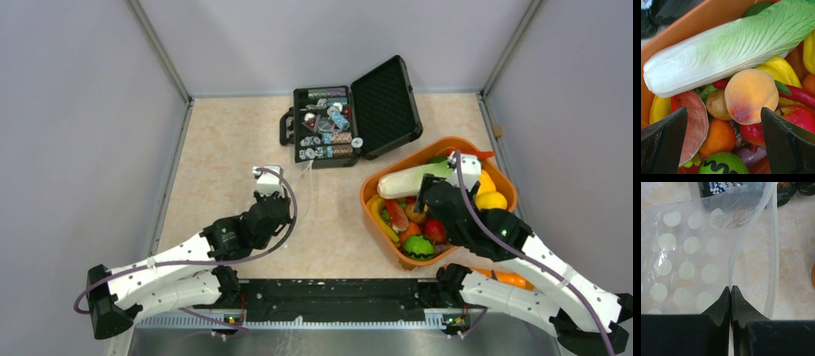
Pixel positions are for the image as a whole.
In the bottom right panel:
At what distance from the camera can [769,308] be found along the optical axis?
32.0 centimetres

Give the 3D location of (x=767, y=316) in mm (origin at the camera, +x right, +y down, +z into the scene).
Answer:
(21, 25, 82)

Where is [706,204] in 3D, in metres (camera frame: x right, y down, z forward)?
(-0.048, -0.142, 0.346)

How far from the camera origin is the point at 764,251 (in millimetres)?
351

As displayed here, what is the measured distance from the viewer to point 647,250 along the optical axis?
31.2cm

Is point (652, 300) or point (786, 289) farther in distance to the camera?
point (786, 289)

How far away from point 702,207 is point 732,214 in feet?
0.23

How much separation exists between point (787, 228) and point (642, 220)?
32.6 cm

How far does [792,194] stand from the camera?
0.34 metres

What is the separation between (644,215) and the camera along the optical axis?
0.33 meters

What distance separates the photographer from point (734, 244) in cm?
34.5

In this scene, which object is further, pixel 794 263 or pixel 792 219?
pixel 792 219

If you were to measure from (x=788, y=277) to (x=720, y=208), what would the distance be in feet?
0.70

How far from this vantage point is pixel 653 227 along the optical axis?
325 millimetres

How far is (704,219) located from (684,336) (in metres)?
0.33

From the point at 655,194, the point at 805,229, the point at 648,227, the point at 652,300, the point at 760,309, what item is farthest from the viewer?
the point at 805,229

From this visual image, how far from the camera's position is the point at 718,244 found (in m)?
0.34
